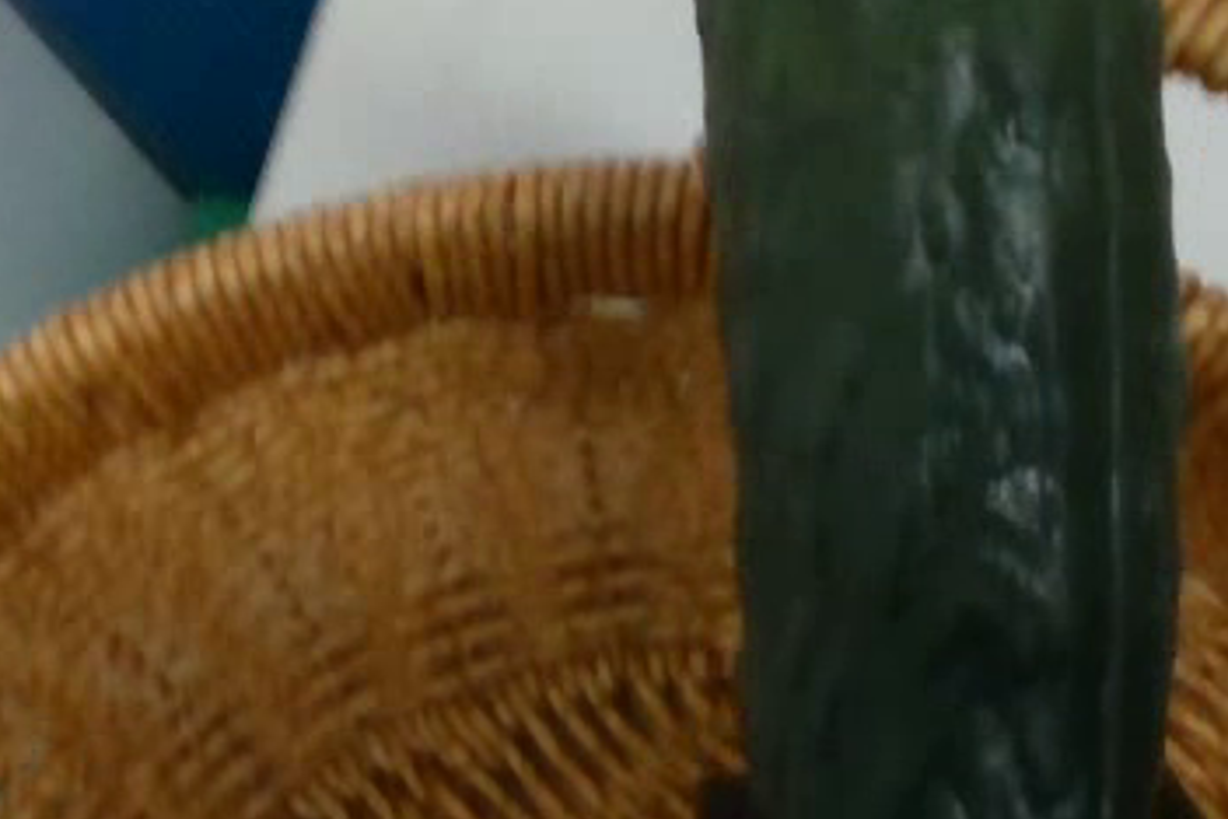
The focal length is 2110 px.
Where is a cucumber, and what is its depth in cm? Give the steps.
Position in the image: (942, 446)
Endpoints: (738, 491), (1178, 462)
Size in the image = sqrt((1178 - 738)**2 + (491 - 462)**2) = 441 px
Actual size ~ 3.1 cm
Distance from the camera = focal length * actual size / size in the image = 2110 * 3.1 / 441 = 14.8 cm
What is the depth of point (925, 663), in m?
0.15
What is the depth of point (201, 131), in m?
0.64
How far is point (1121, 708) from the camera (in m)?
0.15
